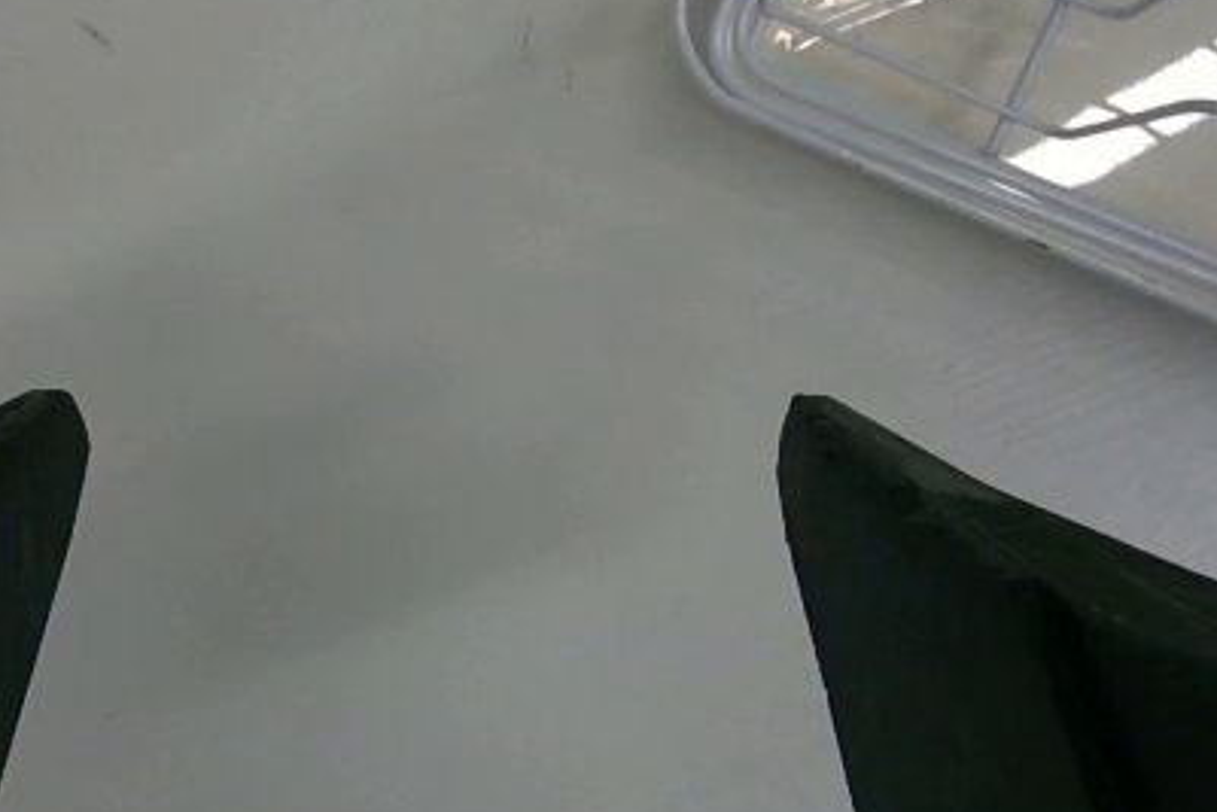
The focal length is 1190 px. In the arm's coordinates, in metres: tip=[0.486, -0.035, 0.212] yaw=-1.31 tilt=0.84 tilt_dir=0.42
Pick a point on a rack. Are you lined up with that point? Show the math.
Rack: at (850, 59)
Spot straight below the gripper: (573, 298)
Gap right in the image ≈ 0.075 m
Gap up in the image ≈ 0.065 m
Image right, in the arm's axes = (cos(yaw), sin(yaw)) = (cos(-1.31), sin(-1.31)) = (0.258, -0.966)
Image up, in the arm's axes = (-sin(yaw), cos(yaw)) = (0.966, 0.258)
Move = gap right × image right + gap up × image up = 0.075 × (0.258, -0.966) + 0.065 × (0.966, 0.258) = (0.082, -0.056) m
Target = tip + move = (0.486, -0.035) + (0.082, -0.056) = (0.568, -0.091) m
Length of the move = √(0.082² + (-0.056)²) = 0.099 m
Lined up (within 0.02 m)? 0.099 ≥ 0.02, so no
